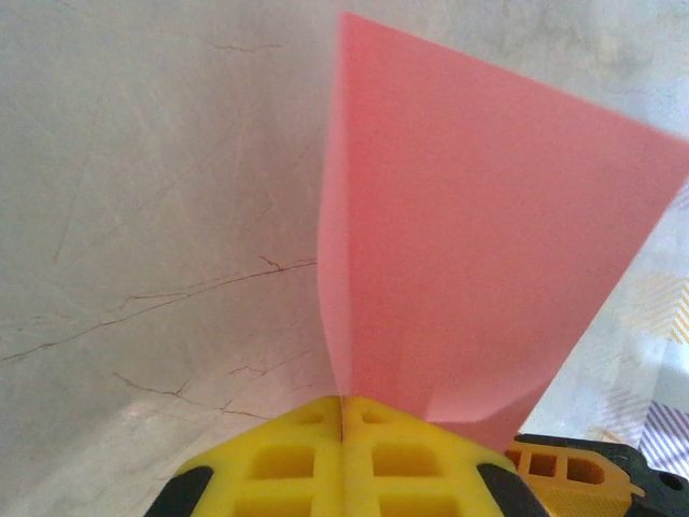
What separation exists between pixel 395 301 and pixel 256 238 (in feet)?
0.17

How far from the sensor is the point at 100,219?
0.271 feet

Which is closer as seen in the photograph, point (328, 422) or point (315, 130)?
point (328, 422)

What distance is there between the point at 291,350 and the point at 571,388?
0.26 metres

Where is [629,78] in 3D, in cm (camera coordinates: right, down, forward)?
(17.2, -10.7, 24.7)

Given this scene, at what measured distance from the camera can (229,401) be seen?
0.11 metres

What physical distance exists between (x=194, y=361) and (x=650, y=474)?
0.457 feet

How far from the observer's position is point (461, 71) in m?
0.14

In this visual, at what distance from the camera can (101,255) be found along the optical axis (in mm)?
84

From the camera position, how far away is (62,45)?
0.07 metres

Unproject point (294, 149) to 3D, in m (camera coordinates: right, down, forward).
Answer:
(-0.011, -0.028, 0.108)

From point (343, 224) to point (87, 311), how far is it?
0.07m

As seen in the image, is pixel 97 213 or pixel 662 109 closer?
pixel 97 213

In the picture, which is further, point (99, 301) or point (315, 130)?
point (315, 130)

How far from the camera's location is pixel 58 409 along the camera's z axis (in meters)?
0.09

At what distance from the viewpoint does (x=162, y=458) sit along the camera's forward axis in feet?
0.34

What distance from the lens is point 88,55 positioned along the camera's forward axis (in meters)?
0.08

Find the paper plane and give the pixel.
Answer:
(474, 248)
